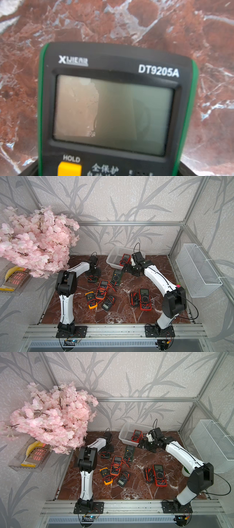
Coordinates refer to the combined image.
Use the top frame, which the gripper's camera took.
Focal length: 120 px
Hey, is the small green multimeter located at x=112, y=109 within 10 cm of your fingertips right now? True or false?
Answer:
true
